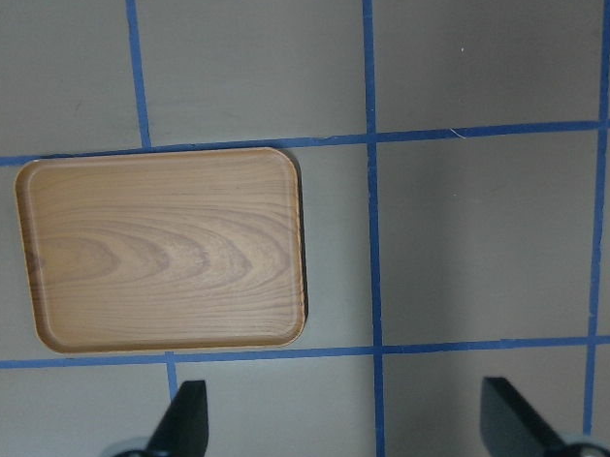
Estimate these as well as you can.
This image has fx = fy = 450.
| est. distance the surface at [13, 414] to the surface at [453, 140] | 23.9 inches |
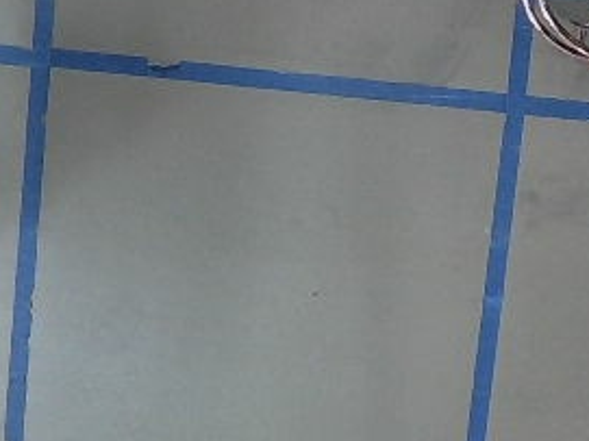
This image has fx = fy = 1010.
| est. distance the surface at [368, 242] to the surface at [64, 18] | 7.6 inches |
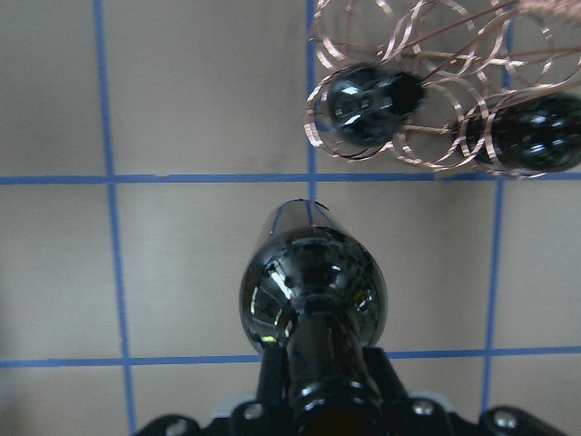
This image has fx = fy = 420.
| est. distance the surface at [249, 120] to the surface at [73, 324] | 13.5 inches |
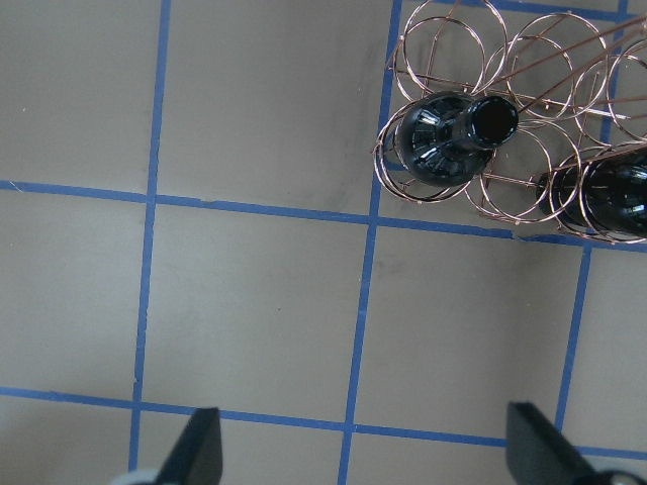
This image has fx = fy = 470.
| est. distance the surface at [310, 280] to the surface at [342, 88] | 8.2 inches |
